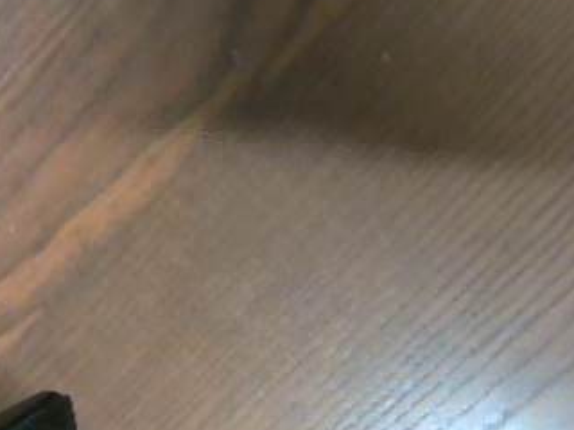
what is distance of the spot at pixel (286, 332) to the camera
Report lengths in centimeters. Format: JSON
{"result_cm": 23.6}
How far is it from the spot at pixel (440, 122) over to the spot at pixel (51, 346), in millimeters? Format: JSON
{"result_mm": 191}
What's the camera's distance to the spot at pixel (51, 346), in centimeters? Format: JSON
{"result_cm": 26.3}
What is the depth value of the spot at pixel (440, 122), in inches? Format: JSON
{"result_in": 8.7}
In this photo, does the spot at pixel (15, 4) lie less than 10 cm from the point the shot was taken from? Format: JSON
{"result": false}
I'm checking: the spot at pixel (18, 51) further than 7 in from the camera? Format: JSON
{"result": true}
